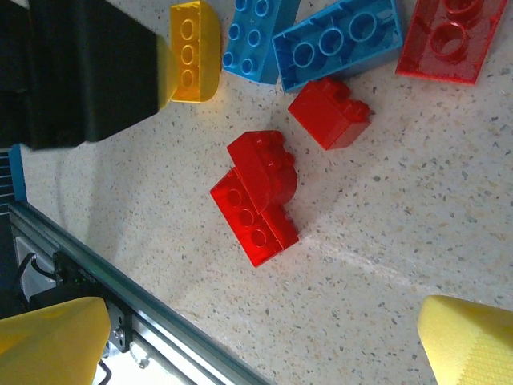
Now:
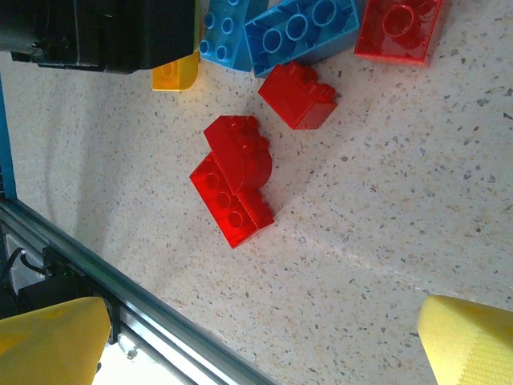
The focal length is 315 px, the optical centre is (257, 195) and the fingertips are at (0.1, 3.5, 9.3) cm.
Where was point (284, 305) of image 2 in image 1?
[307, 325]
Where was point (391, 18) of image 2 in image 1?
[438, 36]
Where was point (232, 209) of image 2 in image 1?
[255, 226]
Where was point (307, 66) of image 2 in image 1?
[339, 81]
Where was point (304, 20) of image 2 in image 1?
[340, 34]
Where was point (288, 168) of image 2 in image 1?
[315, 185]
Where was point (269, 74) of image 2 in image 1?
[301, 90]
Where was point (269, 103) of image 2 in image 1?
[300, 120]
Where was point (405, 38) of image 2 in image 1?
[453, 57]
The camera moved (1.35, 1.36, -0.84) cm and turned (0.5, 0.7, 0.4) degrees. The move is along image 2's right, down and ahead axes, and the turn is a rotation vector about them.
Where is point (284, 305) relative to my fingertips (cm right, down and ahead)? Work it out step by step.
In image 1: (307, 325)
Lens distortion: small
Corrected for the turn = (307, 325) rotated by (-0.5, -0.7, -0.4) degrees = (304, 328)
Parallax in y = 328 − 305 = 23 px
Pixels from centre = 328 − 195 = 133 px
Depth = (focal length × move down − pixels from centre × move ahead) ÷ parallax = (315 × 1.36 − 133 × (-0.84)) ÷ 23 = (428.4 − (-111.72)) ÷ 23 = 540.12 ÷ 23 = 23.5 cm
Right of the camera = (x − centre x) × depth ÷ focal length = (284 − 257) × 23.5 ÷ 315 = 2.0 cm
Down from the camera = (y − centre y) × depth ÷ focal length = (305 − 195) × 23.5 ÷ 315 = 8.2 cm
Offset = (right, down, depth) − fingertips = (2.0, 8.2, 23.5) − (0.1, 3.5, 9.3) = (1.9, 4.7, 14.2) cm
Is that point where the fingertips would close? no
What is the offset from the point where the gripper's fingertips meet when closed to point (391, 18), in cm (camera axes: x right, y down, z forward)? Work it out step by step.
In image 1: (438, 36)
Lens distortion: small
Corrected for the turn = (438, 36) rotated by (-0.5, -0.7, -0.4) degrees = (431, 39)
Parallax in x = 431 − 391 = 40 px
Pixels from centre = 431 − 257 = 174 px
Depth = (focal length × move right − pixels from centre × move ahead) ÷ parallax = (315 × 1.35 − 174 × (-0.84)) ÷ 40 = (425.25 − (-146.16)) ÷ 40 = 571.41 ÷ 40 = 14.3 cm
Right of the camera = (x − centre x) × depth ÷ focal length = (391 − 257) × 14.3 ÷ 315 = 6.1 cm
Down from the camera = (y − centre y) × depth ÷ focal length = (18 − 195) × 14.3 ÷ 315 = -8.0 cm
Offset = (right, down, depth) − fingertips = (6.1, -8.0, 14.3) − (0.1, 3.5, 9.3) = (6.0, -11.5, 5.0) cm
Is that point where the fingertips would close? no
